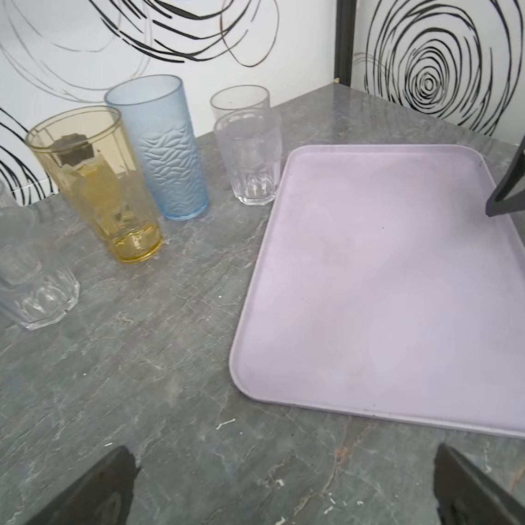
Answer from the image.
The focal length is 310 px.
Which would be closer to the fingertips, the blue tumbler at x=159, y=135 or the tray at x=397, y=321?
the tray
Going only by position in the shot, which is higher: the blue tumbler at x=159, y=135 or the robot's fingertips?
the blue tumbler at x=159, y=135
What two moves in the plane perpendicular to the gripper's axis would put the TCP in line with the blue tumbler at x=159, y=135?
left: 5.1 inches, up: 2.7 inches
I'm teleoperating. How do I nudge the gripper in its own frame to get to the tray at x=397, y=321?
right: 4.2 inches, down: 2.8 inches, forward: 7.0 inches
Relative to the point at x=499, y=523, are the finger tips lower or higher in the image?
higher
